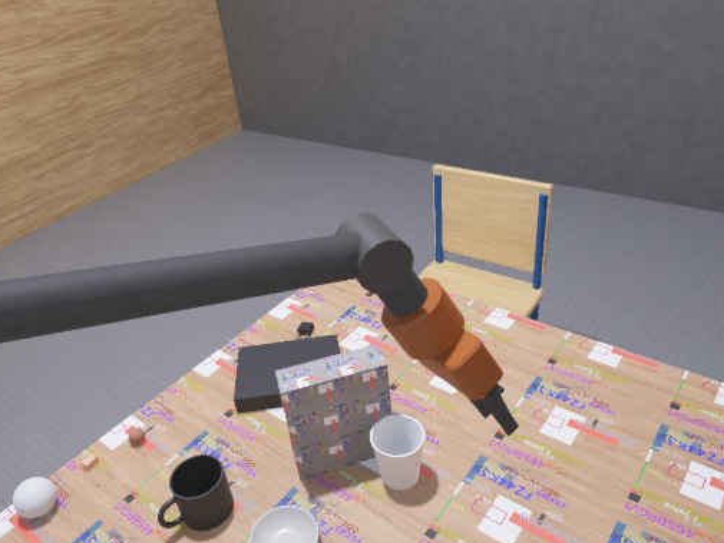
Input: does the camera sit more than 47 cm from the box at column 334, row 409
(Y/N)
Output: Y.
Input: Depth estimate for the cup at column 399, row 441, please. [cm]
Output: 106.0 cm.
Input: How far is the bowl at column 283, row 537 located from the ball at column 35, row 497? [cm]
Output: 42.7 cm.
Input: Guess how far the ball at column 35, row 497 is from the lens. [cm]
Output: 101.4 cm.
